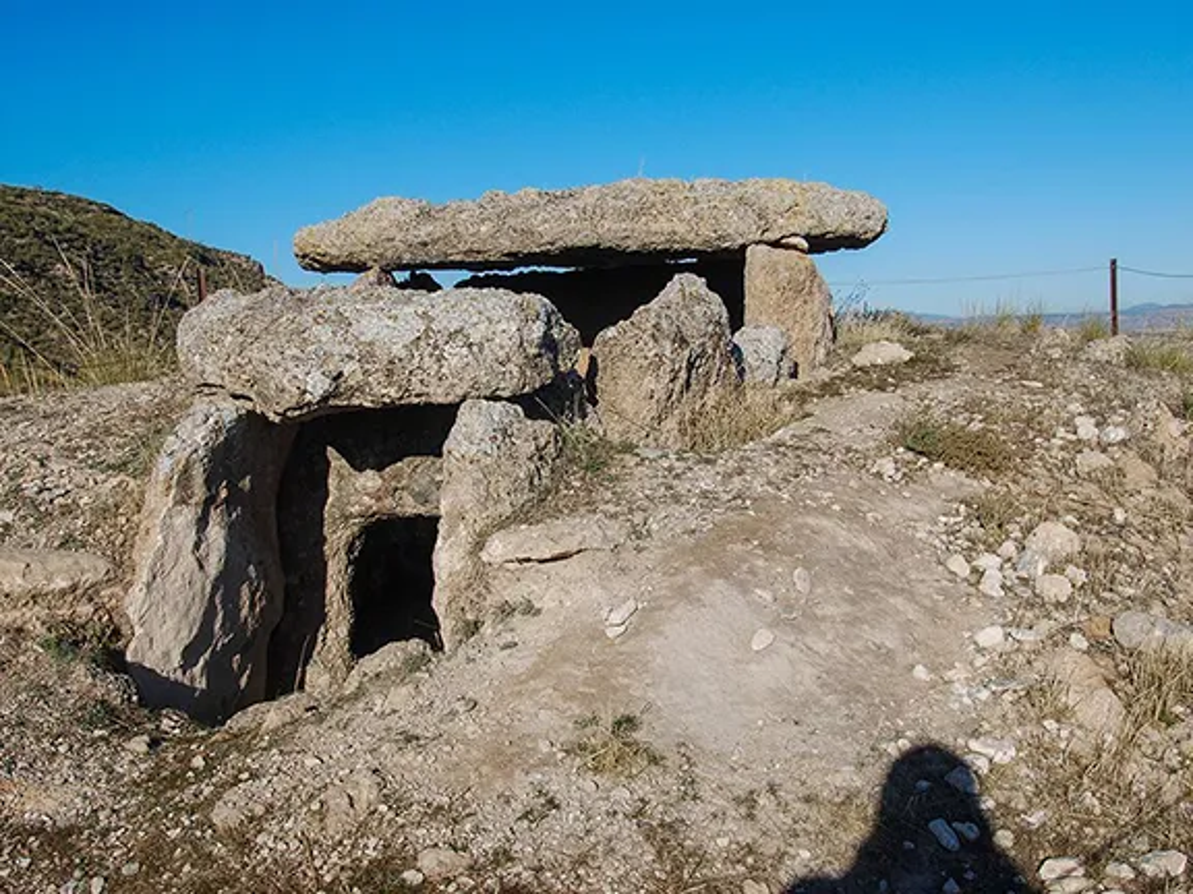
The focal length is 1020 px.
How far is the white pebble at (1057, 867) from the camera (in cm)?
372.9
